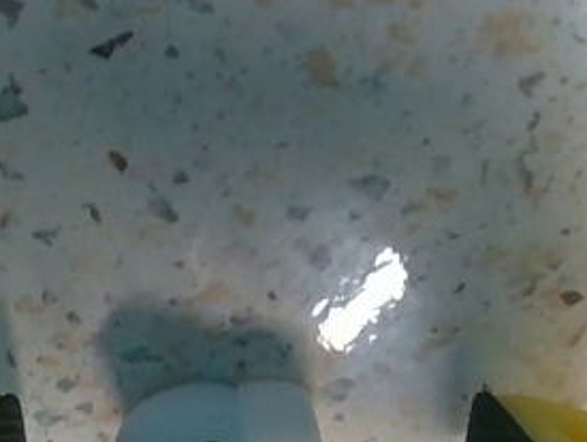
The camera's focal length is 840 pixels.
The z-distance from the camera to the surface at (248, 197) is 8.3 centimetres.
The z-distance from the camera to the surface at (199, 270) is 8.8 centimetres.
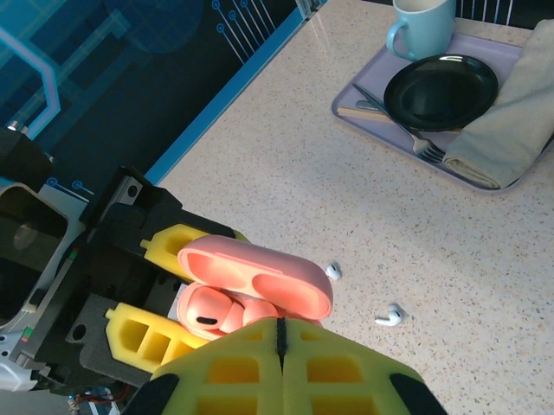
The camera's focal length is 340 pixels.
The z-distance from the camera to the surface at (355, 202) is 49.3 centimetres.
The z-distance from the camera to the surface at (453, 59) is 49.8 centimetres.
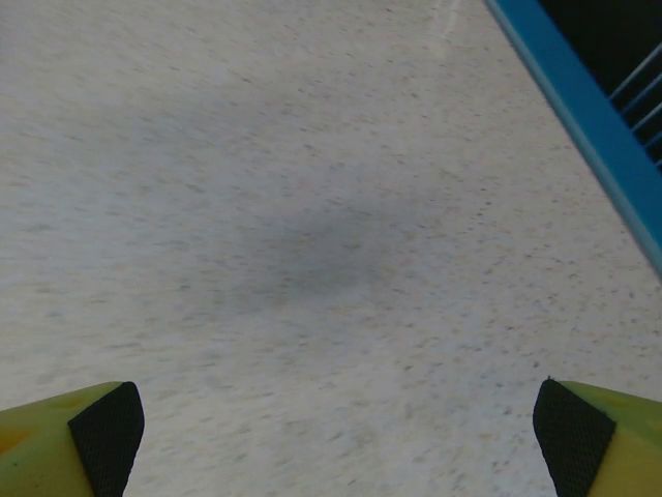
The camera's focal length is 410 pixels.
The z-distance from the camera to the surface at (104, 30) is 33.0 centimetres.
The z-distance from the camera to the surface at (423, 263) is 26.7 centimetres.
